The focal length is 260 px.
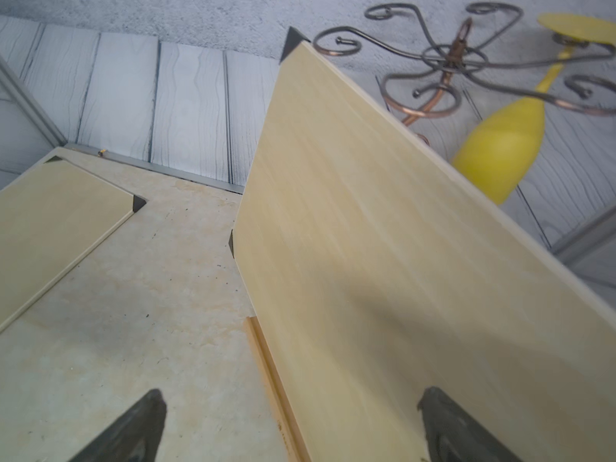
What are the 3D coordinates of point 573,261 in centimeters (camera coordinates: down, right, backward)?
(4.9, 45.2, -46.0)

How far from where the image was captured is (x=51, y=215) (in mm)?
507

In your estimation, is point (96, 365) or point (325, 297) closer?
point (325, 297)

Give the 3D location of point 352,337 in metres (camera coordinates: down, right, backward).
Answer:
(0.082, 0.036, -0.209)

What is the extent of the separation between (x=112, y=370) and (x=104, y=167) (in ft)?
1.494

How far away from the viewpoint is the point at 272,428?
0.332m

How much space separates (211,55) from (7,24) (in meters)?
0.422

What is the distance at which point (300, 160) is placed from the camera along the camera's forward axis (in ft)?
0.811

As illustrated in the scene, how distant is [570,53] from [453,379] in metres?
0.276

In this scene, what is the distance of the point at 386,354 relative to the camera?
0.608 ft

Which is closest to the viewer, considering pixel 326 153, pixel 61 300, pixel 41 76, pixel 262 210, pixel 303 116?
pixel 326 153

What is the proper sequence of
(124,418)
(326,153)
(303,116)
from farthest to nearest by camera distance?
(303,116) > (326,153) > (124,418)

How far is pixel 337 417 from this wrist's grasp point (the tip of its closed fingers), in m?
0.177

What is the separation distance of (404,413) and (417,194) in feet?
0.458

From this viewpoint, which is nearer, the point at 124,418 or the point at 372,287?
the point at 124,418

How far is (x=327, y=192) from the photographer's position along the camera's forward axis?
0.219 m

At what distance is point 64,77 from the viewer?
0.533 metres

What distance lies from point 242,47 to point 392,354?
461mm

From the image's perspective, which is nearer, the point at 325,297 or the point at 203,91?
the point at 325,297

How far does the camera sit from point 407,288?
0.169 metres

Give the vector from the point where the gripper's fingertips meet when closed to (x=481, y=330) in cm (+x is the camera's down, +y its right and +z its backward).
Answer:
(-0.7, 9.5, -4.6)

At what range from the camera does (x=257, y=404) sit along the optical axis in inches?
13.65

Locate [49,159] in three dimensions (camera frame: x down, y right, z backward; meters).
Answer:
(-0.161, -0.624, -0.603)

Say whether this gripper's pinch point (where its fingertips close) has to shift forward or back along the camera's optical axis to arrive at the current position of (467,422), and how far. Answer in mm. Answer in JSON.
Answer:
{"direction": "back", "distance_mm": 19}

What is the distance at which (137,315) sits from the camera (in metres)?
0.406

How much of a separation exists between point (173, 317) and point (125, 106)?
442mm

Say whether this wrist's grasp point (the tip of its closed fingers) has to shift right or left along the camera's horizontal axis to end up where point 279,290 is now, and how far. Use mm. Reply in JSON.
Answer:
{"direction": "left", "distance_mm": 31}
